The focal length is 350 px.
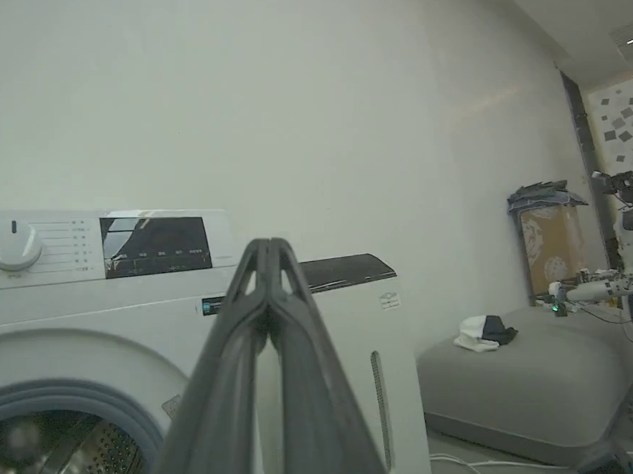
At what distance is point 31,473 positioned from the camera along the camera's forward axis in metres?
0.610

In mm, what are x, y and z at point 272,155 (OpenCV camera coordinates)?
(-146, -261, 1110)

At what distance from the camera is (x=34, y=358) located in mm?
373

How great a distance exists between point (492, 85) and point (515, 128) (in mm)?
332

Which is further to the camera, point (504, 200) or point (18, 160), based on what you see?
point (504, 200)

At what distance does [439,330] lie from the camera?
5.037ft

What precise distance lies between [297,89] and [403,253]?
756 mm

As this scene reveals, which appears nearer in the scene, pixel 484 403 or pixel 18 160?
pixel 18 160

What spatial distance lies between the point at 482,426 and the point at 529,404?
0.184 m

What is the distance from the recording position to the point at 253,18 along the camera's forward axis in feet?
3.776

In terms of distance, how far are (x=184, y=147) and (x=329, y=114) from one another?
0.599 meters

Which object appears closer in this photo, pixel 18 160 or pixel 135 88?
pixel 18 160

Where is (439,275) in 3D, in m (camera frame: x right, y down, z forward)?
(0.522, 0.166, 1.590)

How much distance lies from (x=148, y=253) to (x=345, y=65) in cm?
123.2

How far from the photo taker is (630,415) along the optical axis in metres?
1.226

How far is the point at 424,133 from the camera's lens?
168.9cm

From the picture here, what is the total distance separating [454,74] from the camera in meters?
1.981

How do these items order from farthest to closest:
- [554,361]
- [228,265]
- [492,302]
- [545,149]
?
[545,149] → [492,302] → [554,361] → [228,265]

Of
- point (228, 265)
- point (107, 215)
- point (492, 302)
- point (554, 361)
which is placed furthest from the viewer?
point (492, 302)

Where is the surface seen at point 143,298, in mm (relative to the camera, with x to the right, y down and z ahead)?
(-241, 87, 463)

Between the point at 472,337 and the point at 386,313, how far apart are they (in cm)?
52.6

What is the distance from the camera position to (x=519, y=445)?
3.788ft

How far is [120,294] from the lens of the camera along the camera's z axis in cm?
44.5
